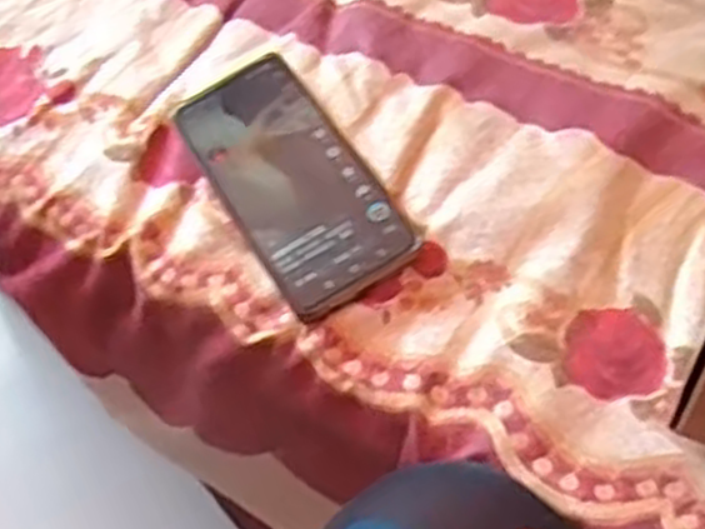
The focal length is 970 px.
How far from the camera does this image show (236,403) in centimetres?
52.5

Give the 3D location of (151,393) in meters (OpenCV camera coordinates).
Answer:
(-0.122, 0.079, 0.586)

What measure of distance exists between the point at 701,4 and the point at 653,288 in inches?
8.87

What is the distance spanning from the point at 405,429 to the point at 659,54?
287mm

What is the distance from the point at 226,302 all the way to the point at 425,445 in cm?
12.9

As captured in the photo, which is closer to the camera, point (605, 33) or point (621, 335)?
point (621, 335)

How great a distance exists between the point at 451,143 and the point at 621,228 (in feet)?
0.34

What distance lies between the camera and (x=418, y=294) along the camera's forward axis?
1.650 feet

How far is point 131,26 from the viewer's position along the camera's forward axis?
0.64 metres

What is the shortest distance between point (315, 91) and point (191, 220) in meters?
0.11

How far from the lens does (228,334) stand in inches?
19.93

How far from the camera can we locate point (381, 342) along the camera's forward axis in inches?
19.23

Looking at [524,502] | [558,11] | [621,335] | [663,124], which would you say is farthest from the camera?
[558,11]

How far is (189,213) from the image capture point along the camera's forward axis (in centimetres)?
53.9

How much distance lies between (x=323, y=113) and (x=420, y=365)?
0.16 meters

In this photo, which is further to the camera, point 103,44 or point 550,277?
point 103,44

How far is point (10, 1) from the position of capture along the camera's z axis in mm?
661

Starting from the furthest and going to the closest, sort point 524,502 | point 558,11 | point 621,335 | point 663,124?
point 558,11, point 663,124, point 621,335, point 524,502

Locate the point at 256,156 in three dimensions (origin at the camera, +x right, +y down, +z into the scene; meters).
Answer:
(-0.054, -0.060, 0.543)

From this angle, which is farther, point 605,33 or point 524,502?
point 605,33

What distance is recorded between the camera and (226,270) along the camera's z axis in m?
0.52

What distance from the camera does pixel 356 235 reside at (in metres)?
0.51

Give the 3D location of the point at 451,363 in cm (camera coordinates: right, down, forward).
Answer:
(4.9, 4.9, 47.8)
